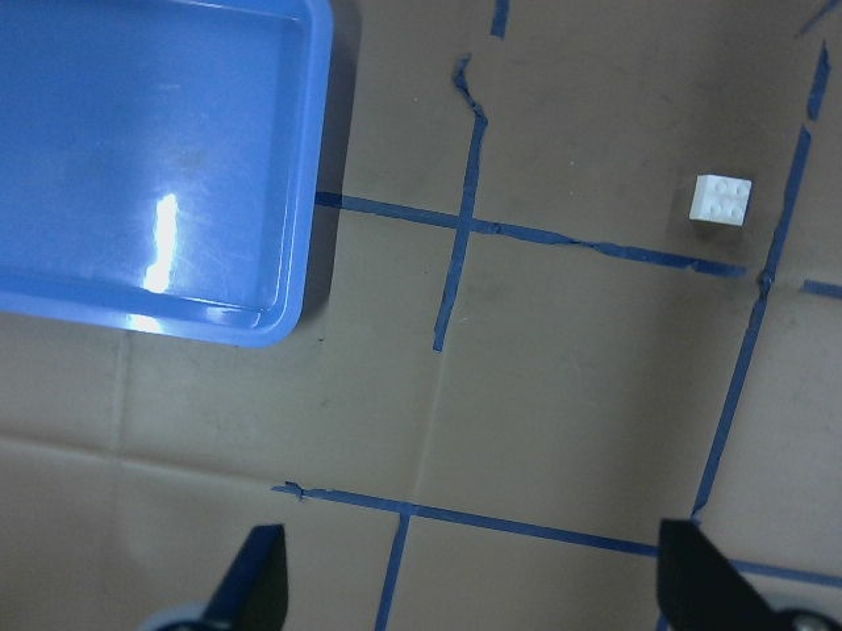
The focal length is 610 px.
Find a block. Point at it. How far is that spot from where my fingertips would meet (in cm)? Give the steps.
Where the fingertips would meet: at (468, 535), depth ≈ 16.0 cm
Block: at (720, 200), depth ≈ 44.0 cm
Forward = object depth - fingertip depth = 44.0 - 16.0 = 28.0 cm
Right of the fingertips ≈ 20.2 cm
Down from the fingertips ≈ -14.1 cm
Distance = √(forward² + right² + down²) = √(28.0² + 20.2² + (-14.1)²) = 37.3 cm
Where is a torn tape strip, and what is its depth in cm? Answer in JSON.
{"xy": [399, 542], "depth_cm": 51.7}
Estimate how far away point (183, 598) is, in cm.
53.1
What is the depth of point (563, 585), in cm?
52.3
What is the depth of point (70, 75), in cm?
44.8
